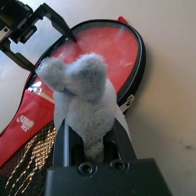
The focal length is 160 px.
how far away is pixel <65, 42> from the camera in this shot
Give it in m. Just the number.
0.304
In this picture, how far from the camera is pixel <21, 144> in m? Just the number.
0.215
Depth to pixel <128, 41>, please. Give it in m. Just the number.
0.251
What's the range from the camera to pixel <103, 46> in m? Just the number.
0.266
Q: distance between pixel <128, 41> and pixel <132, 61> in m? Just the number.
0.042
Looking at this photo, what's the depth of pixel <135, 78> in m? Just the number.
0.212
